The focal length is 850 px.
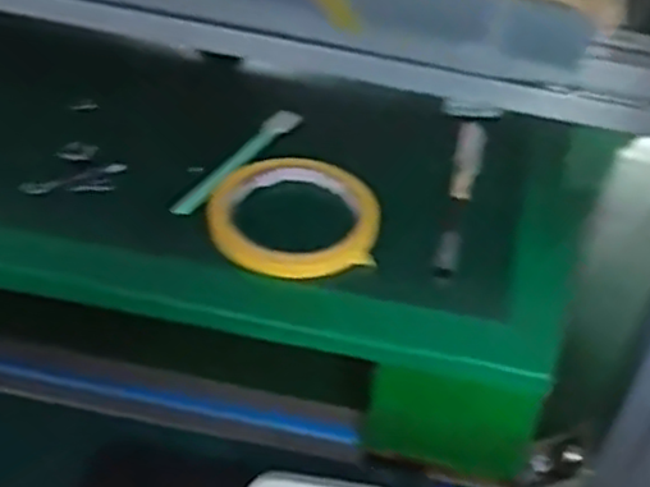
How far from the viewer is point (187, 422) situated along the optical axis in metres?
0.526

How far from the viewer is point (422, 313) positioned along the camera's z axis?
45.2cm

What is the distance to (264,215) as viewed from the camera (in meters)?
0.492

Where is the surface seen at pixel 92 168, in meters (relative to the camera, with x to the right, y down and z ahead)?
(-0.136, -0.044, 0.522)

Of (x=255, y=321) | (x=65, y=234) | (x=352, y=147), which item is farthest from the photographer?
(x=352, y=147)

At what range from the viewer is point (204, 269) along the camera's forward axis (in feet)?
1.567

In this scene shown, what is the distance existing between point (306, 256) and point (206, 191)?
0.076 m

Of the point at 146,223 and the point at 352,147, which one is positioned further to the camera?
the point at 352,147

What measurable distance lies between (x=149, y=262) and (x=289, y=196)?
3.58 inches

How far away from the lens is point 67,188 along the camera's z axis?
20.15 inches

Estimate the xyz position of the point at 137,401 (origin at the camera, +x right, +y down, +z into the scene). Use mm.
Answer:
(-114, 98, 531)

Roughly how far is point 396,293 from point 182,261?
0.396ft

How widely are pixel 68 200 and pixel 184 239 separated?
74 mm

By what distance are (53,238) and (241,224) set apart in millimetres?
104

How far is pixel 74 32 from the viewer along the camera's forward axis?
54.3cm

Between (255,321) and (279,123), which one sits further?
(279,123)

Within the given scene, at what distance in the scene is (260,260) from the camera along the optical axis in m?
0.473

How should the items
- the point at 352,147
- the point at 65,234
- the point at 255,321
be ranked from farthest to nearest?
the point at 352,147
the point at 65,234
the point at 255,321

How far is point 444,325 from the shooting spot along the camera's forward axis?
44.5cm

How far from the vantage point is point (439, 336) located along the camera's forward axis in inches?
17.35

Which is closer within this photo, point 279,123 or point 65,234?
point 65,234

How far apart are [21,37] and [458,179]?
0.951 ft

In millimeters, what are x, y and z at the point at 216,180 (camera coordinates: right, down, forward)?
(-63, -36, 510)
